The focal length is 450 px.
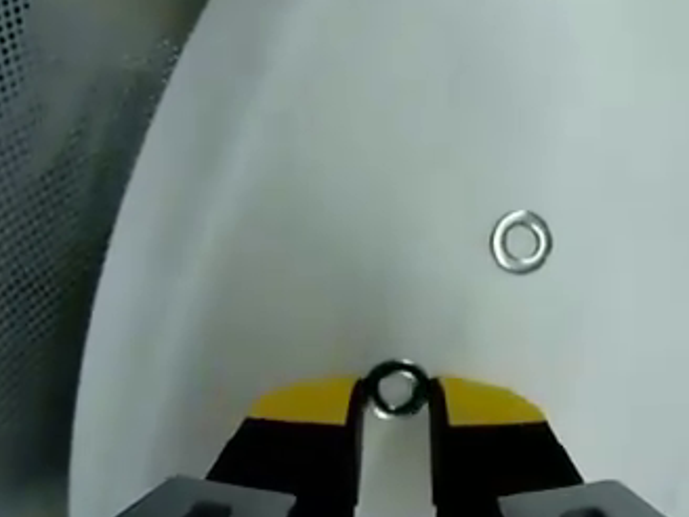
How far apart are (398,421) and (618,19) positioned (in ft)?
0.535

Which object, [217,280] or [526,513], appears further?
[217,280]

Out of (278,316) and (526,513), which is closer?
(526,513)

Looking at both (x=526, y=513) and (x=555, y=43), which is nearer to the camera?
(x=526, y=513)

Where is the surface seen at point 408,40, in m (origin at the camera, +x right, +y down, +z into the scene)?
(0.021, -0.071, 0.134)

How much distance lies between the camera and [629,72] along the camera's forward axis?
0.127 m

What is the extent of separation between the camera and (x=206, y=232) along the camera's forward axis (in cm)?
13.6

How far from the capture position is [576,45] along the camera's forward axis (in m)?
0.129

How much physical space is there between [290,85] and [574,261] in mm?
107

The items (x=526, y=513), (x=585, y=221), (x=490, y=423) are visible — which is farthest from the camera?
(x=585, y=221)

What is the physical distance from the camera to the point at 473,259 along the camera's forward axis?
129 millimetres

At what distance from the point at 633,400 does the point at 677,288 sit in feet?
0.134

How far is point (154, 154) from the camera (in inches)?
5.47

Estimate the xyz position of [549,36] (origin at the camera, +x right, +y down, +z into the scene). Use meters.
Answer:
(0.072, -0.076, 0.130)

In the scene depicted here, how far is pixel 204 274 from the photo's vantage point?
5.32 inches

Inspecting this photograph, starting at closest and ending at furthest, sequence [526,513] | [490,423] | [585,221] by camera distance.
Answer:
[526,513] < [490,423] < [585,221]

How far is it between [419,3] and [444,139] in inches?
2.03

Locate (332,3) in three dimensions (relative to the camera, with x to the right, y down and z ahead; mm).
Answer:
(-5, -88, 137)

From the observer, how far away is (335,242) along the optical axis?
13.2 cm

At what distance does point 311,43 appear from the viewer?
13.6cm

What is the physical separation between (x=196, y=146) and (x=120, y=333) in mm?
68

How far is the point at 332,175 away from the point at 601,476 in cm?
13.6

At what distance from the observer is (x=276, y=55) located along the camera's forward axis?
137 millimetres
